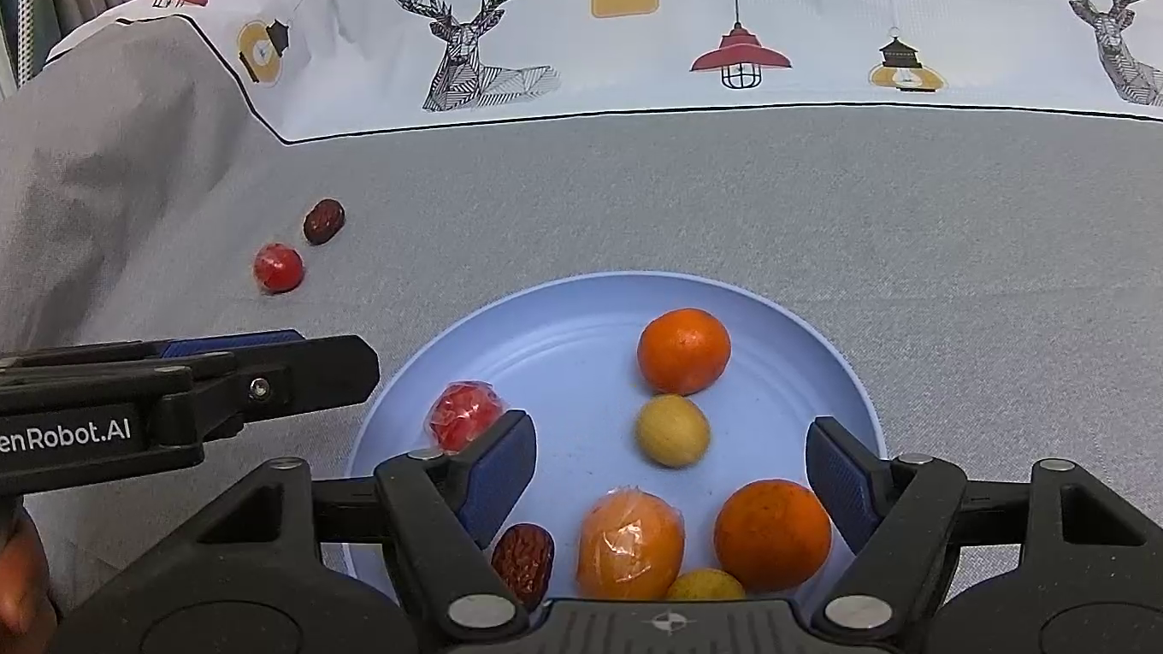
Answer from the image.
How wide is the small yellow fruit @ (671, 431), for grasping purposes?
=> 2.9 centimetres
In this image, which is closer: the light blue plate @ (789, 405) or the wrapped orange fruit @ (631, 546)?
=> The wrapped orange fruit
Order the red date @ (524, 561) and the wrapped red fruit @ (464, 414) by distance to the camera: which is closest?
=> The red date
